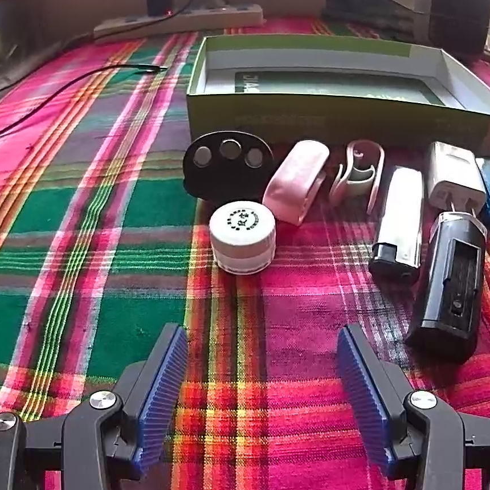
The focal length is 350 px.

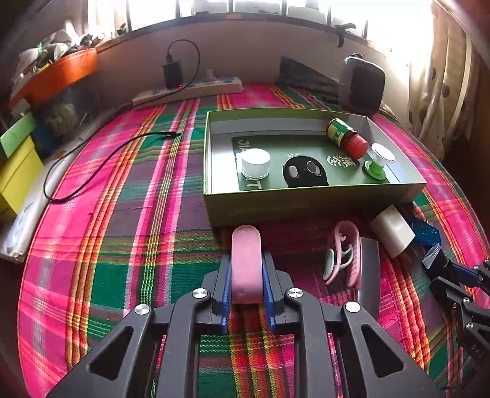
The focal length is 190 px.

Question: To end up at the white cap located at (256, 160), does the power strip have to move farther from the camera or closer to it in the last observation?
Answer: closer

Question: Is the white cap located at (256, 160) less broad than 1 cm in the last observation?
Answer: no

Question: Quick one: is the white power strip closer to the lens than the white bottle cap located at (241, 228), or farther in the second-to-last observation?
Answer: farther

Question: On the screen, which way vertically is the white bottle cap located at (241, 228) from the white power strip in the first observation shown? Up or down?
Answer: down

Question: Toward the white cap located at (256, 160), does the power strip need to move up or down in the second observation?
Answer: down

